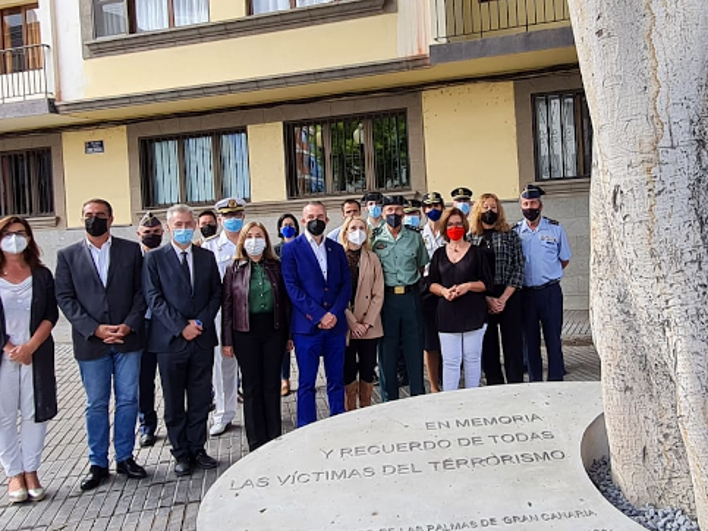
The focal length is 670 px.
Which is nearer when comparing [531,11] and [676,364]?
[676,364]

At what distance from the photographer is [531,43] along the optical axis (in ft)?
32.4

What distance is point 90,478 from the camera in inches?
194

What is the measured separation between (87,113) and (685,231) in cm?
1354

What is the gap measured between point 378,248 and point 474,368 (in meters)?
1.33

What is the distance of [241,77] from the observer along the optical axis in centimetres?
1234

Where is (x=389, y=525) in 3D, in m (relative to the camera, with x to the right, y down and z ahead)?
(0.15, 1.03, 2.73)

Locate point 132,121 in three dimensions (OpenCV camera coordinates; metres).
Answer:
(-4.46, -3.00, 14.44)

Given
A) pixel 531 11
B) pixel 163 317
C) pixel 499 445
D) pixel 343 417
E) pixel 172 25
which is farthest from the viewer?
pixel 172 25

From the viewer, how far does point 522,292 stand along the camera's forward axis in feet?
19.8

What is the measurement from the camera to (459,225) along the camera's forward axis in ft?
19.4

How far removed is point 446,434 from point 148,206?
11.9 m

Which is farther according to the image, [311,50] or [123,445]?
[311,50]

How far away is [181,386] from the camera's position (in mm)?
5120

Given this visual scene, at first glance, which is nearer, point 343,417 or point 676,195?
point 676,195

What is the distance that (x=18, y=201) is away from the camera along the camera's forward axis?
53.0 feet

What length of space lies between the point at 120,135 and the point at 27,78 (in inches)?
91.4

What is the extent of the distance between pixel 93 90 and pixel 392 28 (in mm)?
6241

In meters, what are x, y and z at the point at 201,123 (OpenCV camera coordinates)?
(-2.94, -2.82, 13.71)

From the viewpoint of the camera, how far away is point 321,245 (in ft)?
17.9

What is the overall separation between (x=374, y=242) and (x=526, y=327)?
1632 millimetres

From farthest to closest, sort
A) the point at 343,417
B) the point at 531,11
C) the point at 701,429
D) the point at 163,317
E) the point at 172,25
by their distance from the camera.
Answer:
the point at 172,25
the point at 531,11
the point at 163,317
the point at 343,417
the point at 701,429

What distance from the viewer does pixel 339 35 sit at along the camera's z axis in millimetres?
11549
